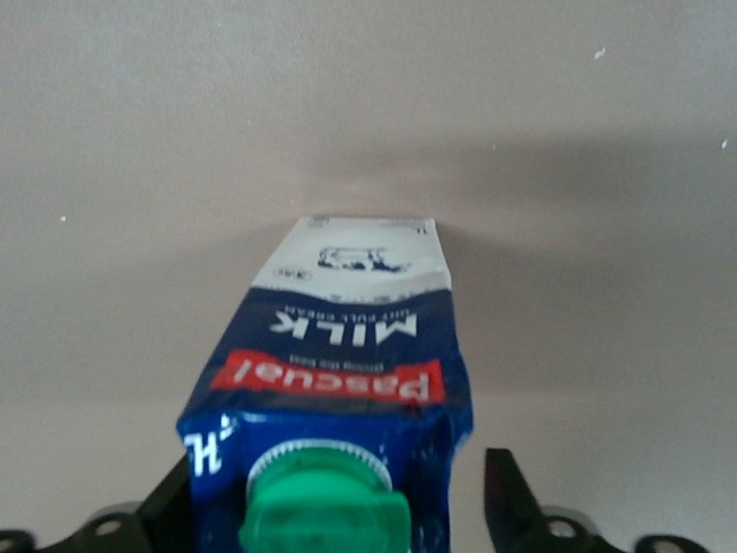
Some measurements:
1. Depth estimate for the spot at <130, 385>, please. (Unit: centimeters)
~33 cm.
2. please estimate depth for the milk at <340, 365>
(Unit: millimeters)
~133 mm.
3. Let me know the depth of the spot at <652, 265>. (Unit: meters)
~0.29 m.
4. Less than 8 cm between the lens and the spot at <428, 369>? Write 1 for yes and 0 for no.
0
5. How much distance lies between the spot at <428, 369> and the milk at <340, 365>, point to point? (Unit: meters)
~0.02 m.
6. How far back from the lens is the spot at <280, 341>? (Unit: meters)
~0.14 m.
